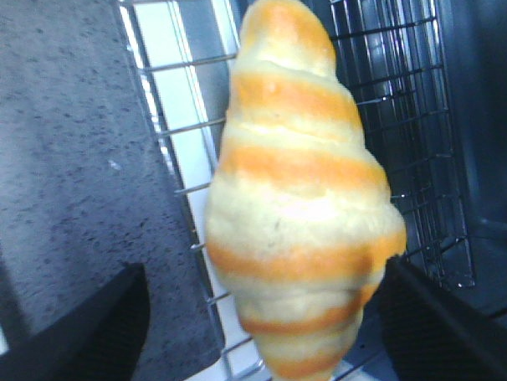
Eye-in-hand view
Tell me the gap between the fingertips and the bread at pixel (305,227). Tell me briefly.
Estimated at 1.0 inches.
